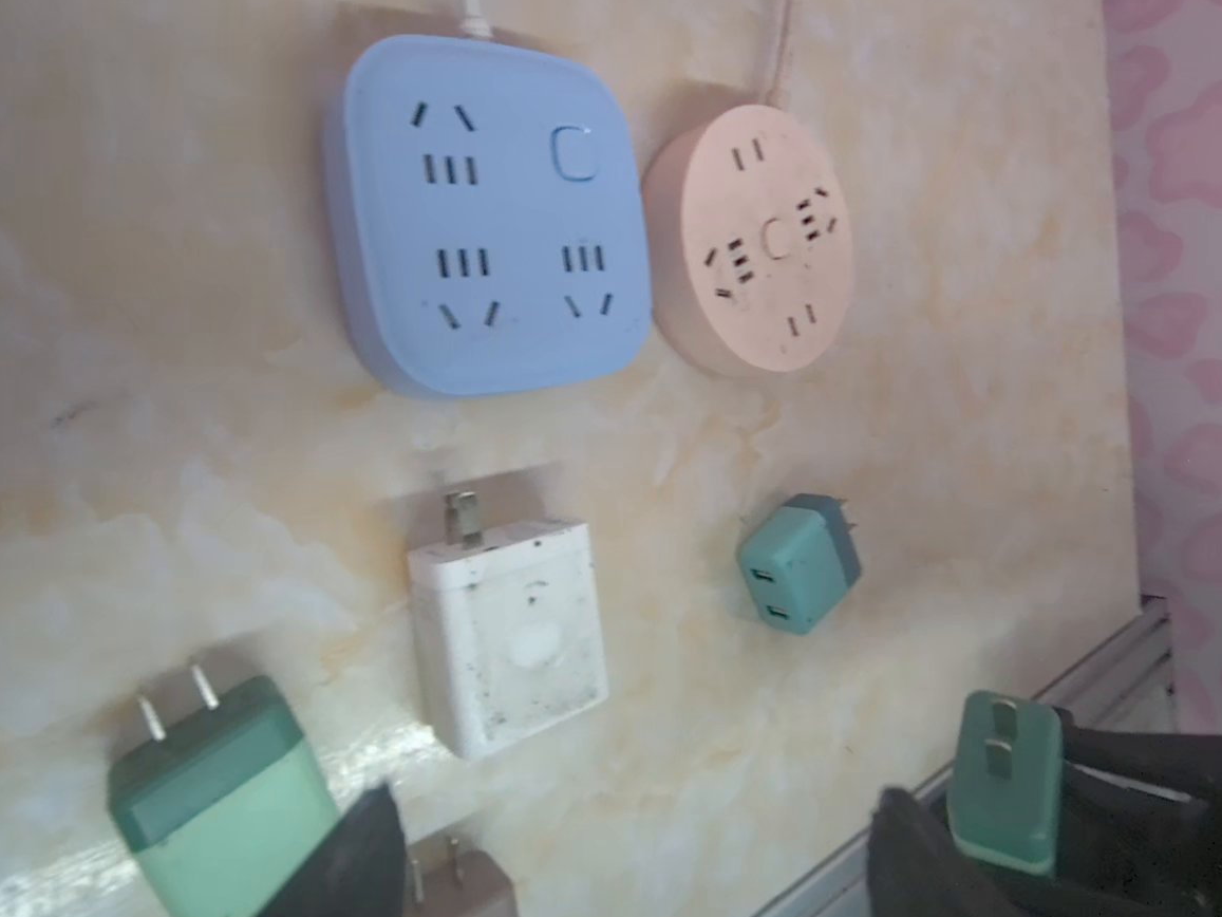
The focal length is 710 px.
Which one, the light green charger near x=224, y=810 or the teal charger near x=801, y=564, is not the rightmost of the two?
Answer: the light green charger
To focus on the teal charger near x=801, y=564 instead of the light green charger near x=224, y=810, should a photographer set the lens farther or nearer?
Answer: farther
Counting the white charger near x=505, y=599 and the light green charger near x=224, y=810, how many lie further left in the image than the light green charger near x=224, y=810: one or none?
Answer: none
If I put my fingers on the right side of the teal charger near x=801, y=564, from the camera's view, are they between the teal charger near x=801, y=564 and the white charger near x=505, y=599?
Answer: no
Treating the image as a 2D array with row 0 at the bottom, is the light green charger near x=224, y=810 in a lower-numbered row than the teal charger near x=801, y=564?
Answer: yes
